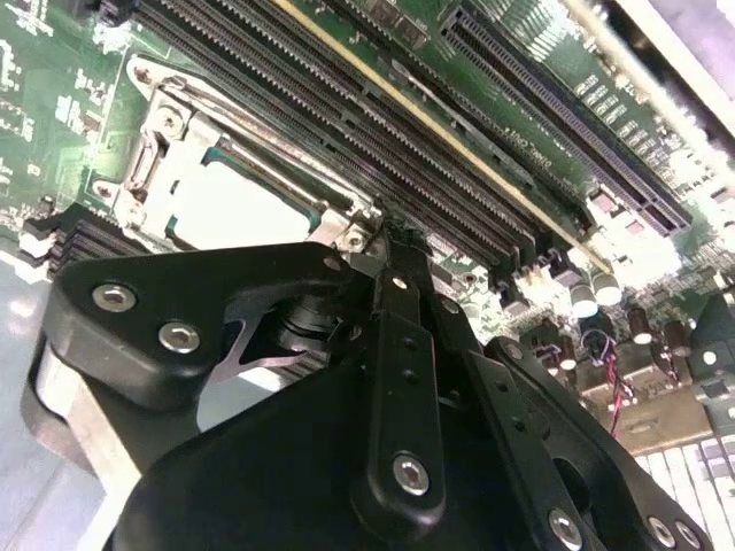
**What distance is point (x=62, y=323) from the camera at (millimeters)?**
66 millimeters

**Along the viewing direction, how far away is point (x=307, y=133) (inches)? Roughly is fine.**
5 inches

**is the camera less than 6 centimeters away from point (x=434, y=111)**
No

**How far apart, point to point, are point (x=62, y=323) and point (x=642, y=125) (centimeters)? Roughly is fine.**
14 centimeters

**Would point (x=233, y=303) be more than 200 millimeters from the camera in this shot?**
No

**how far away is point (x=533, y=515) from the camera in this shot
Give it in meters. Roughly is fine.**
0.06 meters

